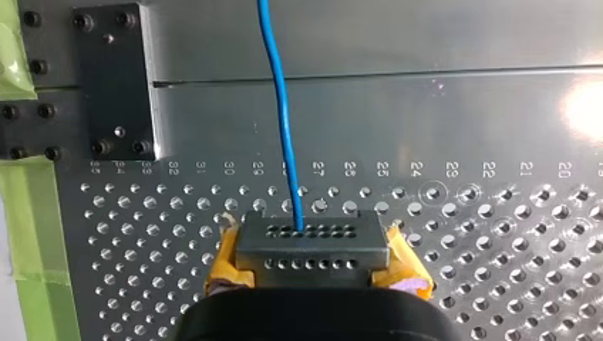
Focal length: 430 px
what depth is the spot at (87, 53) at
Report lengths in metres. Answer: I'd say 0.281 metres.
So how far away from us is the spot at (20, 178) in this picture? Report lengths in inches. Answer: It's 12.5 inches away.
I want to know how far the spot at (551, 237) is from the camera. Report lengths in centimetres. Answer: It's about 25.0 centimetres away.
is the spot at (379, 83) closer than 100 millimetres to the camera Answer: no
